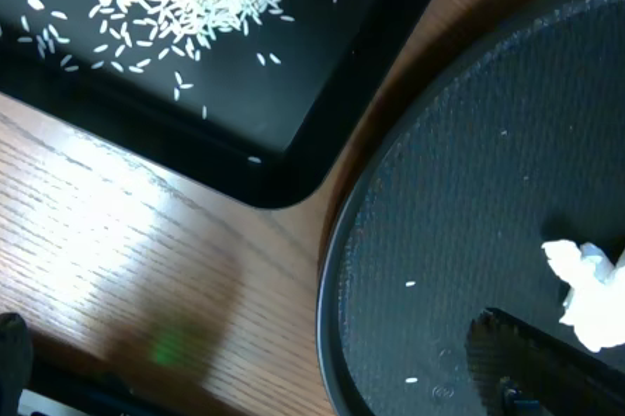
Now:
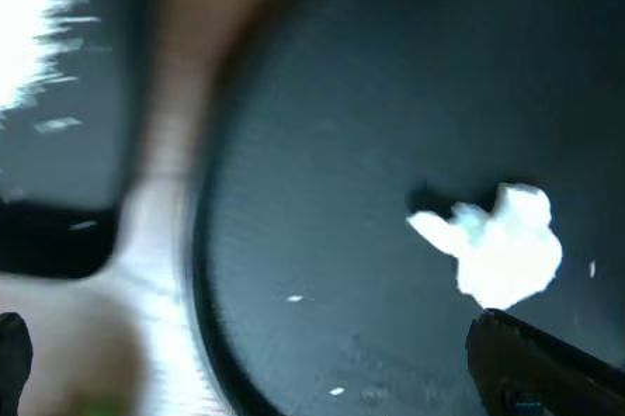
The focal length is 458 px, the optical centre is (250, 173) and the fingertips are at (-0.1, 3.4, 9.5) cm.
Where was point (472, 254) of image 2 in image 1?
[590, 289]
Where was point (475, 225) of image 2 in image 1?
[603, 266]
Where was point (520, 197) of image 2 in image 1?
out of view
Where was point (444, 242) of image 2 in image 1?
[566, 271]
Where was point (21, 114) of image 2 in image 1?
[229, 40]
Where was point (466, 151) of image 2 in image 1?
[614, 198]
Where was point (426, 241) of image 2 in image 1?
[548, 265]
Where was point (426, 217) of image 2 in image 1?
[565, 244]
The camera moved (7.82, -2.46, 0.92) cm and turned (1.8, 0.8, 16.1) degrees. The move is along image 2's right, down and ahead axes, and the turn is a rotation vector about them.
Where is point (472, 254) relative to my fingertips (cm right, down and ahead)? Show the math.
Same point in image 1: (590, 289)
Lens distortion: small
Without the rotation = (590, 289) rotated by (-1.8, -0.8, -16.1) degrees = (603, 205)
Parallax in x = 603 - 472 = 131 px
Pixels from centre = 603 - 250 = 353 px
Depth = (focal length * move right - pixels from centre * move ahead) / parallax = (458 * 7.82 - 353 * 0.92) / 131 = (3581.56 - 324.76) / 131 = 3256.8 / 131 = 24.9 cm
Right of the camera = (x - centre x) * depth / focal length = (472 - 250) * 24.9 / 458 = 12.1 cm
Down from the camera = (y - centre y) * depth / focal length = (254 - 173) * 24.9 / 458 = 4.4 cm
Offset = (right, down, depth) - fingertips = (12.1, 4.4, 24.9) - (-0.1, 3.4, 9.5) = (12.2, 1.0, 15.4) cm
If I closed now, would that point be between the fingertips? no
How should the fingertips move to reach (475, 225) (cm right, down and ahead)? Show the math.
Same point in image 1: (603, 266)
Lens distortion: small
Without the rotation = (603, 266) rotated by (-1.8, -0.8, -16.1) degrees = (608, 180)
Parallax in x = 608 - 475 = 133 px
Pixels from centre = 608 - 250 = 358 px
Depth = (focal length * move right - pixels from centre * move ahead) / parallax = (458 * 7.82 - 358 * 0.92) / 133 = (3581.56 - 329.36) / 133 = 3252.2 / 133 = 24.5 cm
Right of the camera = (x - centre x) * depth / focal length = (475 - 250) * 24.5 / 458 = 12.0 cm
Down from the camera = (y - centre y) * depth / focal length = (225 - 173) * 24.5 / 458 = 2.8 cm
Offset = (right, down, depth) - fingertips = (12.0, 2.8, 24.5) - (-0.1, 3.4, 9.5) = (12.1, -0.6, 15.0) cm
If I closed now, would that point be between the fingertips? no
